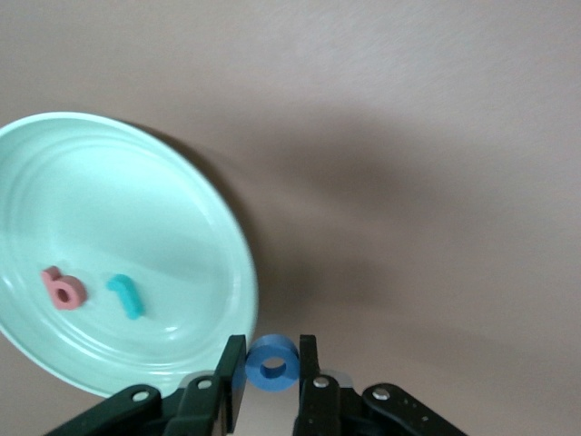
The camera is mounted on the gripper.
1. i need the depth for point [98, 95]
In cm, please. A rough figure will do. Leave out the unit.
20
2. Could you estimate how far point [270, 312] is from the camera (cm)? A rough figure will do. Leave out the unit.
24
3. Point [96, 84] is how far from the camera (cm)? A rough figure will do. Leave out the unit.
20
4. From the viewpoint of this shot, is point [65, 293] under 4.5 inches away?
nope
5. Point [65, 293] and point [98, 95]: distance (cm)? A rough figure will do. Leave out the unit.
14
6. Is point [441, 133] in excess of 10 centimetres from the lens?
yep
